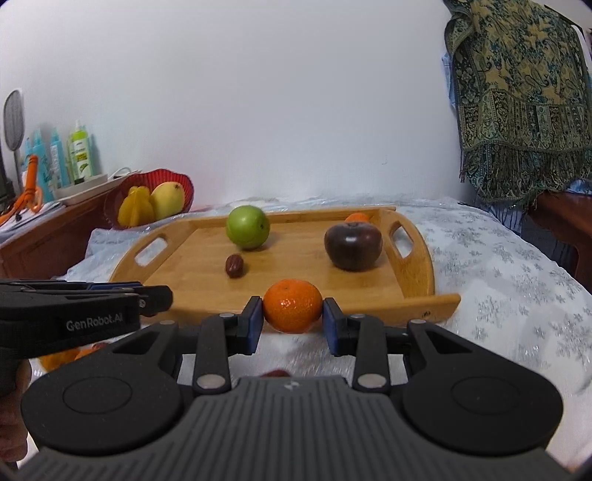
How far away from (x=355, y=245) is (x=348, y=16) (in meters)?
0.656

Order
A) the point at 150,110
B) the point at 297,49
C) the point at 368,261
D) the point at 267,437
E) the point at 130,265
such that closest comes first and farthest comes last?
the point at 267,437 < the point at 368,261 < the point at 130,265 < the point at 297,49 < the point at 150,110

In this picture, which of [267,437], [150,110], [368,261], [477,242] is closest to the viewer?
[267,437]

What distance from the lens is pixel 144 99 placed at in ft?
2.219

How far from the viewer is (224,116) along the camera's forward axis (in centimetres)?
68.9

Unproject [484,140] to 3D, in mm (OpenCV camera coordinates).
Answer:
(451, -228, 510)

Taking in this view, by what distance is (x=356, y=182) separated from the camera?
0.728 m

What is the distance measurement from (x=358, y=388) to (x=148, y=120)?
88.1cm

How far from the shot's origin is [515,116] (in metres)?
0.486

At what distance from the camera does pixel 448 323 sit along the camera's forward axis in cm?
21.2

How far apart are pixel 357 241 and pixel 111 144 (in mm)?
871

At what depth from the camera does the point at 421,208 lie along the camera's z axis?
514mm

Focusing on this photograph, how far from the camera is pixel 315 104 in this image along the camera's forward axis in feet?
2.160

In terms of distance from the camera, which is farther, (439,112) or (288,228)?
(439,112)

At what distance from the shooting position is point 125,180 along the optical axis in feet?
1.963

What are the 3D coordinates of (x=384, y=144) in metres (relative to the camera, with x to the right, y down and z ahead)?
(0.244, -0.246, 0.680)

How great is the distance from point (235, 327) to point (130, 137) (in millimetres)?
872

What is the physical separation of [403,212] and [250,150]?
1.441 feet

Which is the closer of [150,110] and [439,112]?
[439,112]

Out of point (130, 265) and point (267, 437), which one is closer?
point (267, 437)

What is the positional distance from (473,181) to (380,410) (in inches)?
25.58

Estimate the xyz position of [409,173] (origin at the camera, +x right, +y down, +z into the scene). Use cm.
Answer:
(32.0, -17.4, 70.2)

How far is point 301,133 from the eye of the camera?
2.271ft
